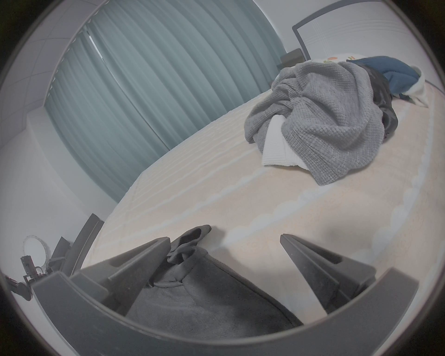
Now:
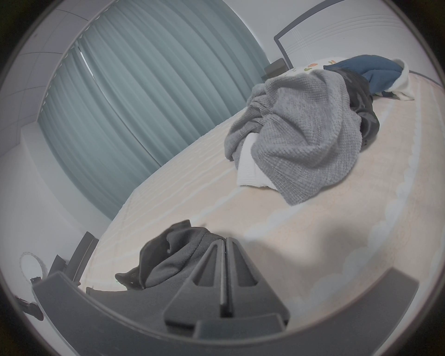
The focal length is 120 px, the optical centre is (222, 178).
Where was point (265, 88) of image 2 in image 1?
[295, 71]
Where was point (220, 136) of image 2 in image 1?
[235, 120]
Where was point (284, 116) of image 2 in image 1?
[316, 99]
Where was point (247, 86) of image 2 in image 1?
[261, 74]
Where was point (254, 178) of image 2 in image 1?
[284, 157]
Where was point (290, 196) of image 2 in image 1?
[322, 175]
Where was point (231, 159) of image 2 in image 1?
[252, 141]
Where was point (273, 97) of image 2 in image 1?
[303, 81]
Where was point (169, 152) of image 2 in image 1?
[178, 136]
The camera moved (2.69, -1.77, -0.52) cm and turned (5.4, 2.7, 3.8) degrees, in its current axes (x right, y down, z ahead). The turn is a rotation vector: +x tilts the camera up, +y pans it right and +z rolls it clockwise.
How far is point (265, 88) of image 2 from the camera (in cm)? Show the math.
Match in image 1: (295, 71)
Lens distortion: too large to triangulate
Estimated depth ≈ 14.2 cm
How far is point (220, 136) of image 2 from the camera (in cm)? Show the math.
Match in image 1: (235, 120)
Lens distortion: small
Corrected for the turn = (235, 120) rotated by (-5.4, -2.7, -3.8) degrees = (226, 133)
Parallax in x = 226 - 220 = 6 px, too small to triangulate
Estimated depth ≈ 53.4 cm
